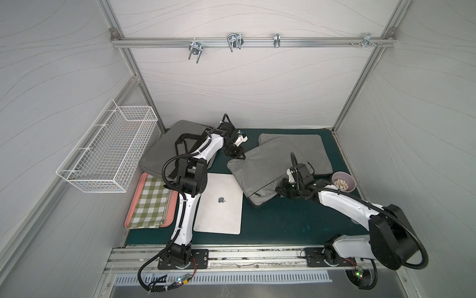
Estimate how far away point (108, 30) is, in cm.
76.5
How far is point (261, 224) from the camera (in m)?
0.84
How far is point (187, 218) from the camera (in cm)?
63.6
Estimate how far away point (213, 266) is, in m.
0.74
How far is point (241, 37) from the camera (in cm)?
77.0
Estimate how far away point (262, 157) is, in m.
1.01
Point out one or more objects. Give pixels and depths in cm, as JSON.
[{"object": "metal hook small", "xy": [276, 42], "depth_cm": 79.8}, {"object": "white wire basket", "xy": [107, 158], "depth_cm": 69.7}, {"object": "aluminium crossbar", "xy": [116, 41], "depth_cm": 77.9}]
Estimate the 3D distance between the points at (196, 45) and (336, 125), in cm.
99.2
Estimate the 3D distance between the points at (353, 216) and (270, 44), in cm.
74.6
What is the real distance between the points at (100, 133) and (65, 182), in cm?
20.6
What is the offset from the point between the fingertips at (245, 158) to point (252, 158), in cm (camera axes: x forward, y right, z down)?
-0.3, 4.4, 0.0
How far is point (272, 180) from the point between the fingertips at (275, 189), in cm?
4.5
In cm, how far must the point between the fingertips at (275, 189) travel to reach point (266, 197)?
6.3
